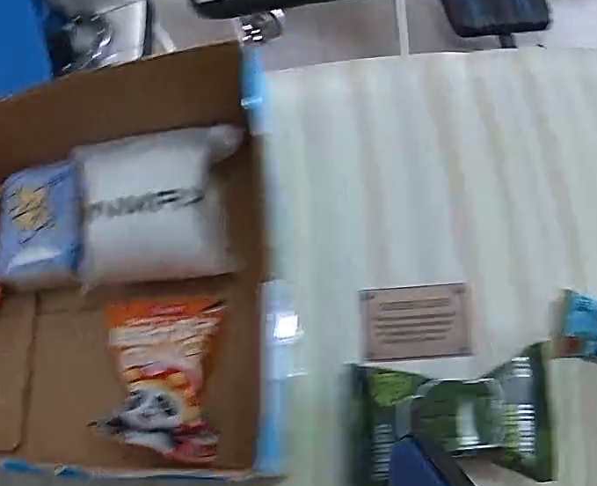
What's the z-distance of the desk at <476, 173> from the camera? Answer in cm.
Approximately 36.5 centimetres.

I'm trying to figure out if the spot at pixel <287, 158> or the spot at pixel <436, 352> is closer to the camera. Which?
The closer one is the spot at pixel <436, 352>.

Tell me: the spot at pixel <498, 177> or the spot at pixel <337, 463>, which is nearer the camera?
That's the spot at pixel <337, 463>.

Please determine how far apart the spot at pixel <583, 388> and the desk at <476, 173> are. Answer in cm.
Approximately 16.1 centimetres.

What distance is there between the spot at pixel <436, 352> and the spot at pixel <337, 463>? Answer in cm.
That's roughly 9.1 centimetres.

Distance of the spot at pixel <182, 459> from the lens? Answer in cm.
The spot at pixel <182, 459> sits about 29.2 centimetres away.

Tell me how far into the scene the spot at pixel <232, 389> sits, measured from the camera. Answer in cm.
Looks like 32.8 centimetres.

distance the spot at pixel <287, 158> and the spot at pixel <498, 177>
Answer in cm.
roughly 15.2 centimetres

